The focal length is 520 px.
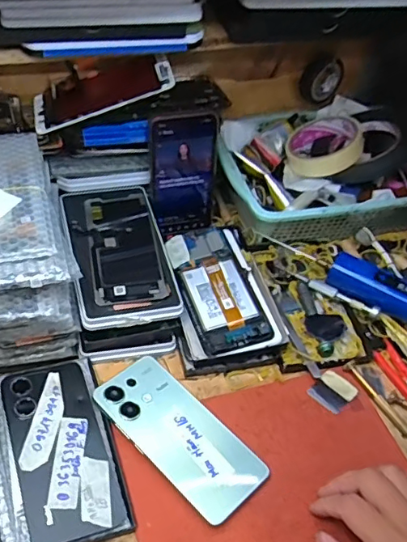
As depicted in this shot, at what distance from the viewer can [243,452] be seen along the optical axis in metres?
0.442

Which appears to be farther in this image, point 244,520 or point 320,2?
point 320,2

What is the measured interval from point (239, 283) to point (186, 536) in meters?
0.255

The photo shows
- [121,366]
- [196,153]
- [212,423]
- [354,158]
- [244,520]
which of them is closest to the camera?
[244,520]

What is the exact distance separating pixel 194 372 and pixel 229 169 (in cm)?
24.6

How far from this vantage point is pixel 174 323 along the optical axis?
0.521m

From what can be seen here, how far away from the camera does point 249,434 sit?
1.512 feet

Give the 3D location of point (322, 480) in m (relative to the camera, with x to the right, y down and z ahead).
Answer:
(0.101, 0.180, 0.438)

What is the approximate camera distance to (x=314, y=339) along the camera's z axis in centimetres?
53.8

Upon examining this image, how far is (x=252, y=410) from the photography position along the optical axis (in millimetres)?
478

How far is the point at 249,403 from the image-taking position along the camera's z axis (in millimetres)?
484

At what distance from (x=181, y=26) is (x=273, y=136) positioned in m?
0.216

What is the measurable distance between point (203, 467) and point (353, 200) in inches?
14.85

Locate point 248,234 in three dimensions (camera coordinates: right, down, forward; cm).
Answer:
(5.1, -4.1, 61.6)

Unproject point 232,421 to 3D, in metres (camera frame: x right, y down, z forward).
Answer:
(0.026, 0.138, 0.467)

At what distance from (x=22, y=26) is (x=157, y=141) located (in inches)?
6.49

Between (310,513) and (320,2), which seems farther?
(320,2)

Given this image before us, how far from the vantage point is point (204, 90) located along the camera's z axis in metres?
0.596

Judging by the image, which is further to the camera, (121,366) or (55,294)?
(121,366)

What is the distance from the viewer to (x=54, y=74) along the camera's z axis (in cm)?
56.8

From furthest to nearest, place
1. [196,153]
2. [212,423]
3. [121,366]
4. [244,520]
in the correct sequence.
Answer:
1. [196,153]
2. [121,366]
3. [212,423]
4. [244,520]

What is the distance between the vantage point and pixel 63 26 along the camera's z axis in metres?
0.471

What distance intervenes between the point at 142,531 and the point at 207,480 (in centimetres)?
6.7
